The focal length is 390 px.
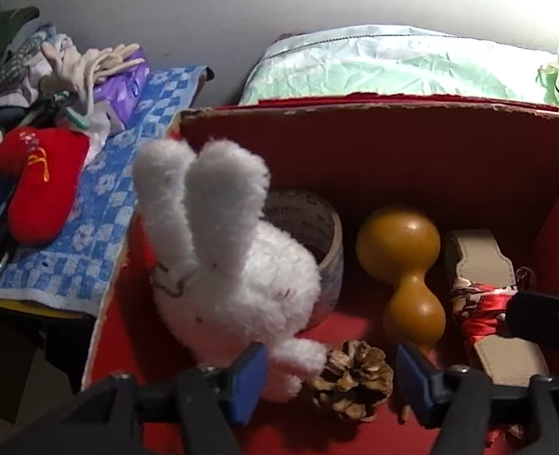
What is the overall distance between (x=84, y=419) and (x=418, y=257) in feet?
0.698

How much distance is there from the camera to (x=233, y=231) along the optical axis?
136 millimetres

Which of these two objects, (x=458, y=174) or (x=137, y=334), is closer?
(x=137, y=334)

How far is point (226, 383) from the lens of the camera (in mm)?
103

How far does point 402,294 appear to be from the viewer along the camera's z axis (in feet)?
0.767

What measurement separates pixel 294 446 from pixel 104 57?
48.0 centimetres

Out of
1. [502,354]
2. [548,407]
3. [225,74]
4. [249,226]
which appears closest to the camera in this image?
[548,407]

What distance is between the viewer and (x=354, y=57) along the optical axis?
49.4cm

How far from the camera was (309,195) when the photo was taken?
26.0 centimetres

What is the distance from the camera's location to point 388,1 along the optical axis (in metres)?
0.506

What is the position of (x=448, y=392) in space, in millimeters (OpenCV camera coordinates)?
(44, 44, 90)

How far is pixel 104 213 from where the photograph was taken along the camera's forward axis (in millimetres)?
396

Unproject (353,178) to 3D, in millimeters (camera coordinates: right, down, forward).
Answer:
(47, -32, 250)

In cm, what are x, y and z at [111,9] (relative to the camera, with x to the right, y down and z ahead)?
(-31.3, -38.7, 57.7)

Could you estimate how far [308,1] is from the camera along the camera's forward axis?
533 mm

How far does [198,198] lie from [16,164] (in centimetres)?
40.5

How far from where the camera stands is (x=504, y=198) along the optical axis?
241mm

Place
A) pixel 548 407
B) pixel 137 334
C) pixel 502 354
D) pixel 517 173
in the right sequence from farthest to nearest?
pixel 517 173
pixel 502 354
pixel 137 334
pixel 548 407

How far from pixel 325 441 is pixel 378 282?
11.9 cm

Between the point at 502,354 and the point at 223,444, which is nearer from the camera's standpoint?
the point at 223,444

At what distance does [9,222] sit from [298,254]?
358 mm

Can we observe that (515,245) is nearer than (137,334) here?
No

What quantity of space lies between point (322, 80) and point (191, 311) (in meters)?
0.390
